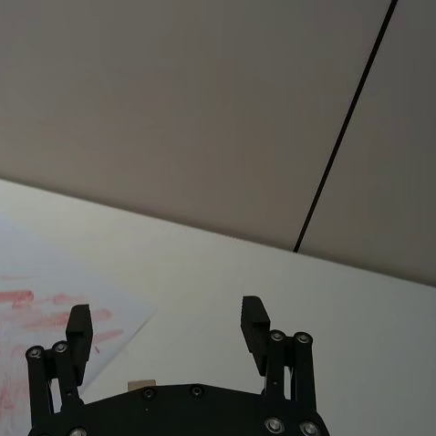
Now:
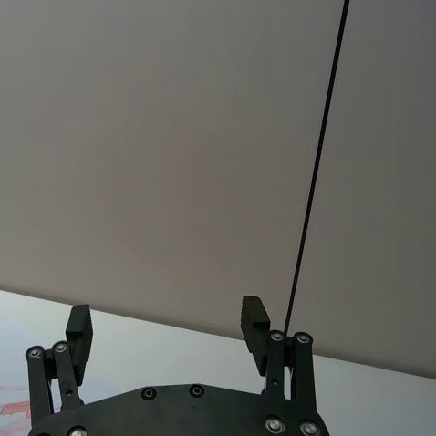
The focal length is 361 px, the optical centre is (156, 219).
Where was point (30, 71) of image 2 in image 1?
out of view
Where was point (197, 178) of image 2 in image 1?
[223, 39]
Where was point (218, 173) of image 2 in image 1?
[251, 33]
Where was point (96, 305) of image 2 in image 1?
[87, 196]
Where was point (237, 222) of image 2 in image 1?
[266, 100]
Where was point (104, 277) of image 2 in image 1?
[100, 166]
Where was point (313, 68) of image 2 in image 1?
out of view
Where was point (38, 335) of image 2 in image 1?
[26, 224]
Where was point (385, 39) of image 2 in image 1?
out of view
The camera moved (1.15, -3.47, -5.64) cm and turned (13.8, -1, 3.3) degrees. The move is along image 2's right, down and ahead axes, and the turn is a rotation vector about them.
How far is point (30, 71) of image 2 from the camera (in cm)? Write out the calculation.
In image 1: out of view, so can't triangulate
Depth ~ 40.8 cm
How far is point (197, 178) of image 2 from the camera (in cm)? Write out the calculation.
In image 1: (223, 39)
Lens distortion: small
Corrected for the turn = (223, 39) rotated by (-13.8, 1, -3.3) degrees = (216, 134)
Disparity in y = 134 - 178 = -44 px
Pixels from centre = 134 - 219 = -85 px
Depth = (focal length * move down - pixels from centre * move ahead) / disparity = (361 * (-3.47) - (-85) * (-5.64)) / (-44) = (-1252.67 - 479.4) / (-44) = -1732.07 / (-44) = 39.4 cm
